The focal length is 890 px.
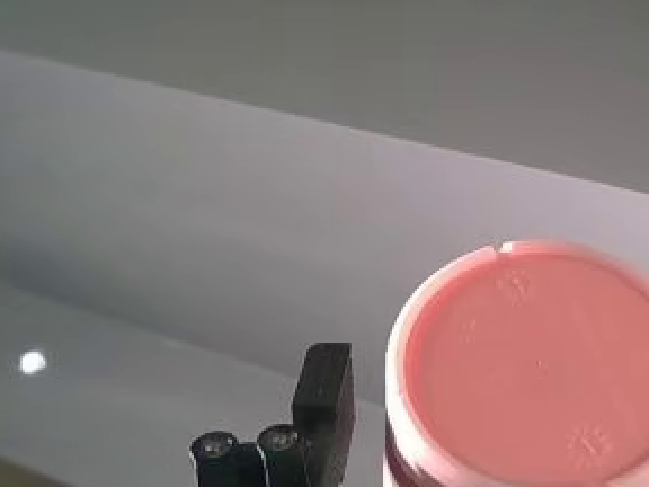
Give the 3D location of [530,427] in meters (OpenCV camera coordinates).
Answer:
(0.034, 0.030, 0.142)

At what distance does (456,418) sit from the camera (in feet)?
0.474

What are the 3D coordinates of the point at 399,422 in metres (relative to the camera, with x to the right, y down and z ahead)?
(0.013, 0.030, 0.150)

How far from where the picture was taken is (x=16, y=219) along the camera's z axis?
122.6cm

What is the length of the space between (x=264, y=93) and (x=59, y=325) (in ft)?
2.233

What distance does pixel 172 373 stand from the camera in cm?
125.9

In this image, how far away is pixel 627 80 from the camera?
0.730 meters

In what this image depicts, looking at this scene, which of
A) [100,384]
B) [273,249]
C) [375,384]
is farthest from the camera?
[100,384]

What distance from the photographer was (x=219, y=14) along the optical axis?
0.907 meters

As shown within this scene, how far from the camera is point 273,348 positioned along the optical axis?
45.98 inches

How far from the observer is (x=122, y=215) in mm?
1075

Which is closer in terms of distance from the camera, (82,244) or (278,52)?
(278,52)

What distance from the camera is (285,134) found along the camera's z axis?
812mm

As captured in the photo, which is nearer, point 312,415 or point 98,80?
point 312,415

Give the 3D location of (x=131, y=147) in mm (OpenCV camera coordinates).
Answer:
(-192, -97, 954)

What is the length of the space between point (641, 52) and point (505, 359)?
2.218ft

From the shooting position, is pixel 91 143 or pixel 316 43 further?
pixel 91 143

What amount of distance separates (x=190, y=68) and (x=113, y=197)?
24.8cm

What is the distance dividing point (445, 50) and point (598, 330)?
0.681 meters

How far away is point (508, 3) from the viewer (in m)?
0.833

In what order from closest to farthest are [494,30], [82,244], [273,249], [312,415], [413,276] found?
1. [312,415]
2. [494,30]
3. [413,276]
4. [273,249]
5. [82,244]

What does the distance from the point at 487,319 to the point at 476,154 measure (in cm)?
56.6

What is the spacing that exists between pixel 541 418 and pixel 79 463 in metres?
1.137
